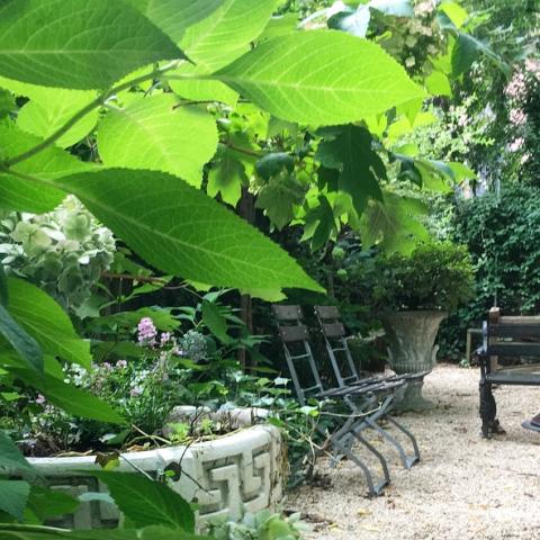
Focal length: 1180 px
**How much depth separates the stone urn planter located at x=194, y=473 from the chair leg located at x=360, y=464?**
Relative to the camera, the chair leg located at x=360, y=464 is deeper than the stone urn planter located at x=194, y=473 by 1.62 m.

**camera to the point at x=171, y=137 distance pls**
The distance between the lens and the point at x=171, y=137 is 1.94 m.

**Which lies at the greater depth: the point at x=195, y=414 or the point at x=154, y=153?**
Checking the point at x=195, y=414 against the point at x=154, y=153, the farther from the camera turns out to be the point at x=195, y=414.

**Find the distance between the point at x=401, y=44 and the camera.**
Relative to the camera, the point at x=401, y=44 sits at a depth of 2.22 m.

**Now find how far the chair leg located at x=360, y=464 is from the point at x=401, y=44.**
Straight-line distance, the point at x=401, y=44 to the chair leg located at x=360, y=464: 2.91 m.

